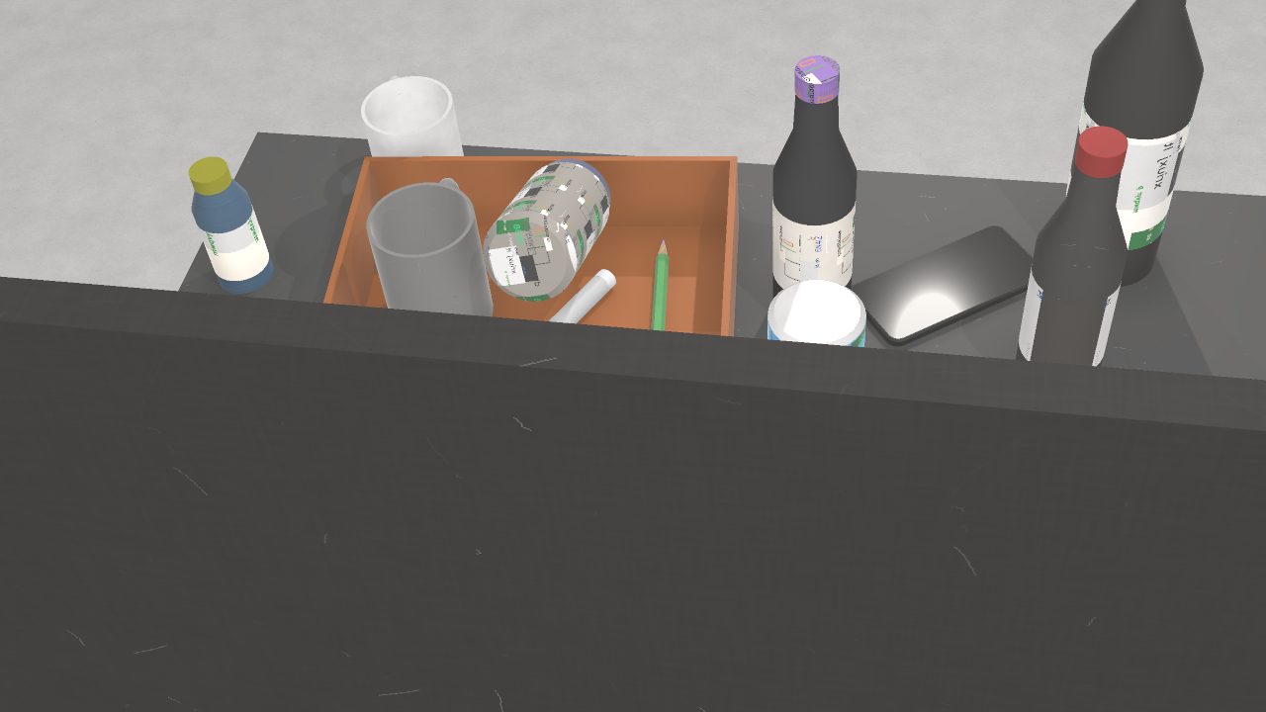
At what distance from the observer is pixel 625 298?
4.030 feet

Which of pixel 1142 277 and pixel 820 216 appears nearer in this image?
pixel 820 216

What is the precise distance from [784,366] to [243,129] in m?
2.24

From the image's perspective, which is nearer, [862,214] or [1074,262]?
[1074,262]

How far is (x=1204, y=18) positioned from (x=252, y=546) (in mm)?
2371

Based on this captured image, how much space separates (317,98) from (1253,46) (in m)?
1.55

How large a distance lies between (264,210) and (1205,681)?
3.150 feet

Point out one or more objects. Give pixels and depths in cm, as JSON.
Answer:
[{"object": "marker", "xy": [586, 298], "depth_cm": 121.0}, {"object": "bottle", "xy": [228, 227], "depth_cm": 121.3}]

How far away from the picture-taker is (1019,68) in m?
2.55

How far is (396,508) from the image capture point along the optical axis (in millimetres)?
570

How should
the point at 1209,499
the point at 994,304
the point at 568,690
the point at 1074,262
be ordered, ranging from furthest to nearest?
the point at 994,304
the point at 1074,262
the point at 568,690
the point at 1209,499

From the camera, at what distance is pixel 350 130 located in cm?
256.5

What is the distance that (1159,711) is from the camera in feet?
1.92

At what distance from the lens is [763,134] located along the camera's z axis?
2.49 meters

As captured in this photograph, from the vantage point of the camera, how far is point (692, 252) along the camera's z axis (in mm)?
1257

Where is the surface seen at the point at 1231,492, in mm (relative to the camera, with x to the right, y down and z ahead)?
(186, 43, 482)

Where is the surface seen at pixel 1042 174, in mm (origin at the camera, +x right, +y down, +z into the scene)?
(628, -278, 2380)

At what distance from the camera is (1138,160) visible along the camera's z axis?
110.7cm
